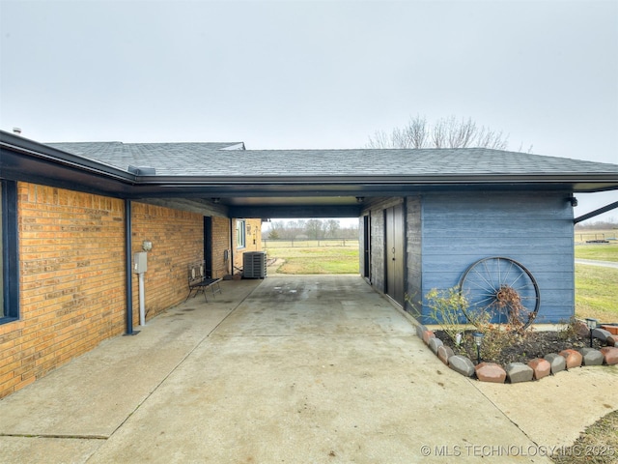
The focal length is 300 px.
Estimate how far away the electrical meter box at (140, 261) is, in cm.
482.0
